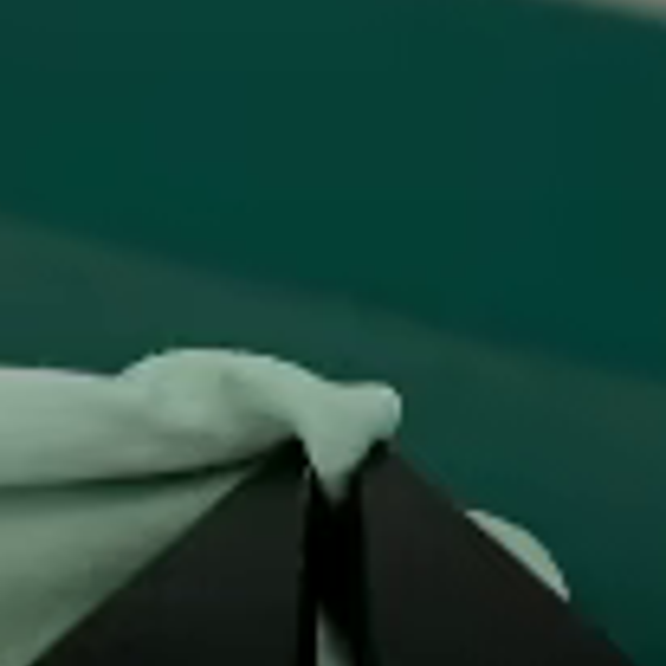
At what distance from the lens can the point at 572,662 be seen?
0.12m

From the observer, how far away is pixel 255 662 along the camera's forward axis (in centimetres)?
11.4

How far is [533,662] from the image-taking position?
11.4 cm

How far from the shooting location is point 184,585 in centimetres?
12.7

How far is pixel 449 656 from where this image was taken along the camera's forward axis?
11.6cm

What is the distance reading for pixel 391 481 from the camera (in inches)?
6.10

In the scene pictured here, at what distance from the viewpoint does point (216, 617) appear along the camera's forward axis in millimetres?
120
